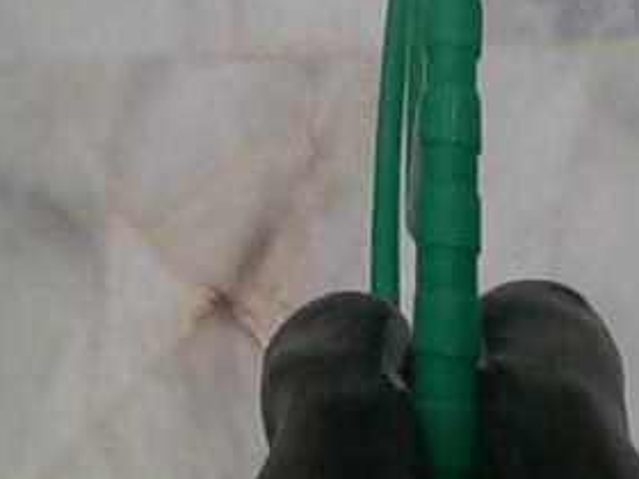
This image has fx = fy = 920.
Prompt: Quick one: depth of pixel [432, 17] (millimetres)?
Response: 83 millimetres

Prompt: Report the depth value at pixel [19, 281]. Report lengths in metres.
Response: 0.840 metres

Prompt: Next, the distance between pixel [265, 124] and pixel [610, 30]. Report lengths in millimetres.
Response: 284 millimetres

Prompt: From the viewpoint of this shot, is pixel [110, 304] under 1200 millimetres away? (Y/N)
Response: Y

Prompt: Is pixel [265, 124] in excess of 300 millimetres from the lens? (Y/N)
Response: Y

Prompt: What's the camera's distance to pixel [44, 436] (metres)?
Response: 0.806 metres

